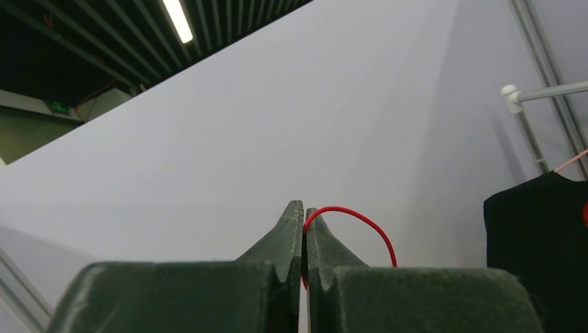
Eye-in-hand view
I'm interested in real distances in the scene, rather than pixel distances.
### Now find how far pixel (x=217, y=18) is from pixel (x=423, y=28).
They're about 301 centimeters apart.

### How far is pixel (x=197, y=35) to pixel (x=146, y=61)?
That's roughly 57 centimeters.

### distance camera pixel (x=136, y=42)
Close to 289 centimeters.

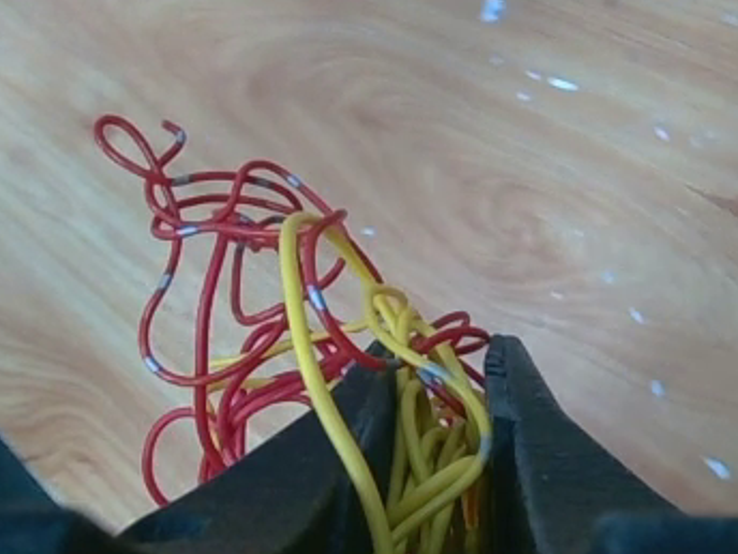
### Now find how far pixel (x=629, y=35) is from pixel (x=563, y=119).
They're about 3 centimeters apart.

### How far is pixel (x=344, y=155) to pixel (x=101, y=372)?
That's roughly 12 centimeters.

### distance camera pixel (x=367, y=378)
Close to 12 centimeters.

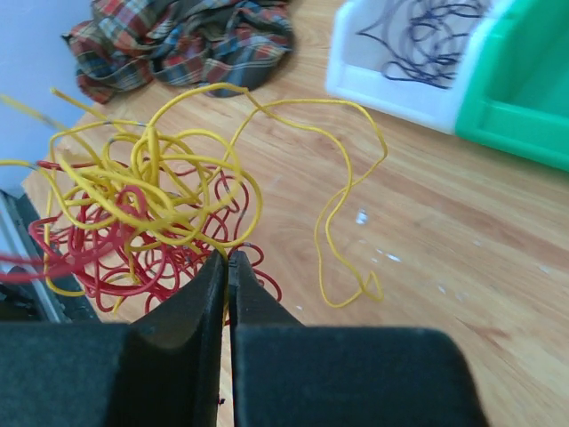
### Now find how far pixel (x=228, y=51) is from pixel (x=99, y=73).
They're about 19 centimeters apart.

### How far is pixel (x=43, y=35) to pixel (x=131, y=317)?
That's roughly 45 centimeters.

### distance camera pixel (x=228, y=51)
Close to 46 centimeters.

